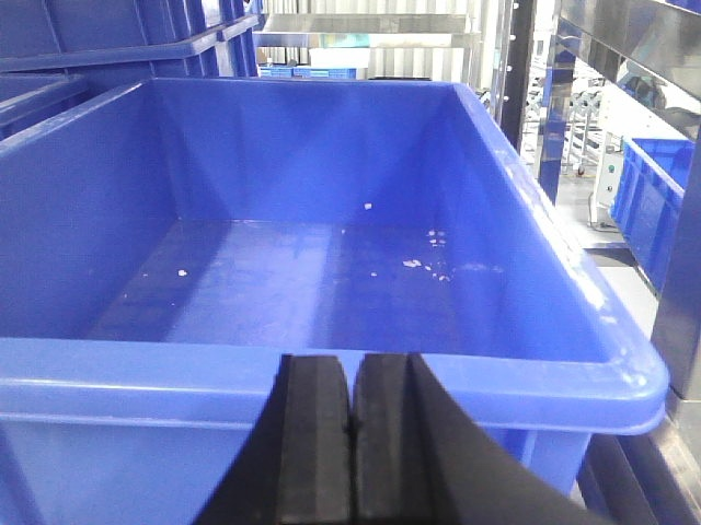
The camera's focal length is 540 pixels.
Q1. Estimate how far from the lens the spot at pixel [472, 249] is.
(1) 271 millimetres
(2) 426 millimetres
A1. 2

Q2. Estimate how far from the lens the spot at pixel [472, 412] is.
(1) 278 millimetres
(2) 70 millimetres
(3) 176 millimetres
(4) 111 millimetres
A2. 3

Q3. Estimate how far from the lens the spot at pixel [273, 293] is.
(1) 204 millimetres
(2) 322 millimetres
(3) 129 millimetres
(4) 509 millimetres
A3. 4

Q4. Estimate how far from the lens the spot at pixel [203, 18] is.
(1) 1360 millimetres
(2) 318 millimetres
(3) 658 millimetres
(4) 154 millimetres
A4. 3

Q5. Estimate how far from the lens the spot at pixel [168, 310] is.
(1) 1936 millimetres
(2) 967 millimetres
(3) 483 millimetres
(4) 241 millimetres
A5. 3

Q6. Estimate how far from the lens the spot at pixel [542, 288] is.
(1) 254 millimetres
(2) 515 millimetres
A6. 1

